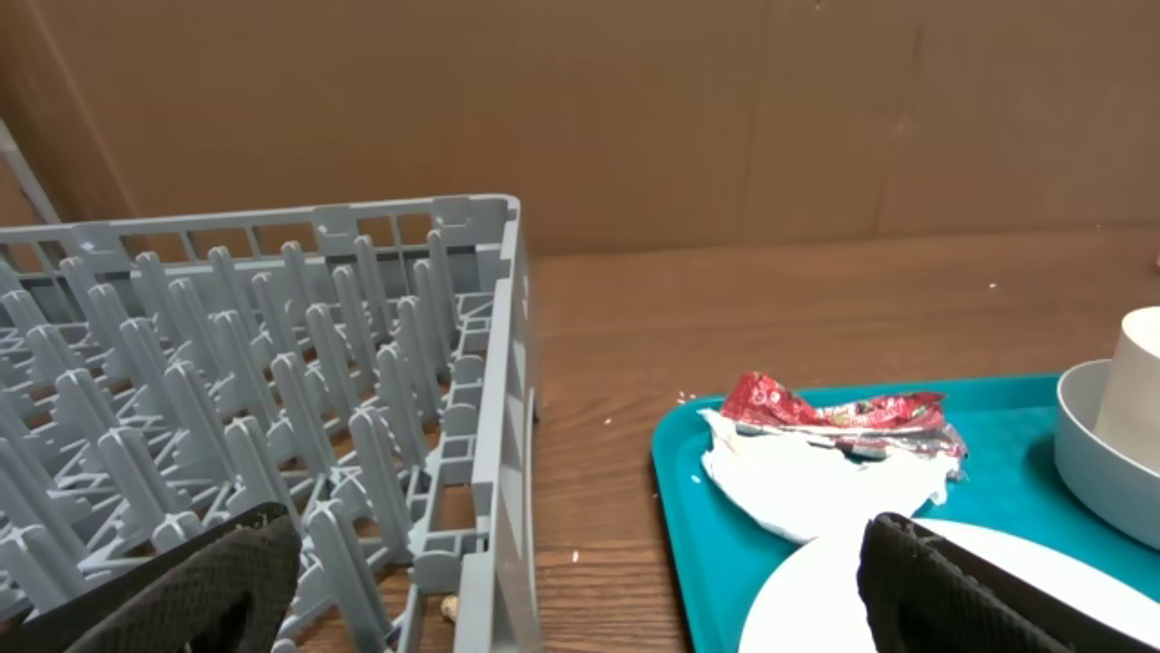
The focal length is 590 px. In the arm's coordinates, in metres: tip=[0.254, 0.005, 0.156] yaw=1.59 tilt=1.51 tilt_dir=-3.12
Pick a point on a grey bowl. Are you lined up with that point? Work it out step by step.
Grey bowl: at (1113, 483)
Spot straight below the gripper: below the picture
Error right in the picture ≈ 0.244 m
Error up in the picture ≈ 0.136 m
Picture right, in the arm's axes = (cos(yaw), sin(yaw)) = (cos(1.59), sin(1.59)) = (-0.019, 1.000)
Picture up, in the arm's axes = (-sin(yaw), cos(yaw)) = (-1.000, -0.019)
Move = error right × picture right + error up × picture up = 0.244 × (-0.019, 1.000) + 0.136 × (-1.000, -0.019) = (-0.141, 0.241) m
New position = tip + move = (0.254, 0.005) + (-0.141, 0.241) = (0.113, 0.246) m
Length of the move = √((-0.141)² + 0.241²) = 0.279 m
Lined up (within 0.02 m)? 0.279 ≥ 0.02, so no
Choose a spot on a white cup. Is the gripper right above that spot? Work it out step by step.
White cup: at (1130, 407)
Spot straight below the gripper: below the picture
Error right in the picture ≈ 0.251 m
Error up in the picture ≈ 0.153 m
Picture right, in the arm's axes = (cos(yaw), sin(yaw)) = (cos(1.59), sin(1.59)) = (-0.019, 1.000)
Picture up, in the arm's axes = (-sin(yaw), cos(yaw)) = (-1.000, -0.019)
Move = error right × picture right + error up × picture up = 0.251 × (-0.019, 1.000) + 0.153 × (-1.000, -0.019) = (-0.158, 0.248) m
New position = tip + move = (0.254, 0.005) + (-0.158, 0.248) = (0.096, 0.253) m
Length of the move = √((-0.158)² + 0.248²) = 0.294 m
Lined up (within 0.02 m)? 0.294 ≥ 0.02, so no
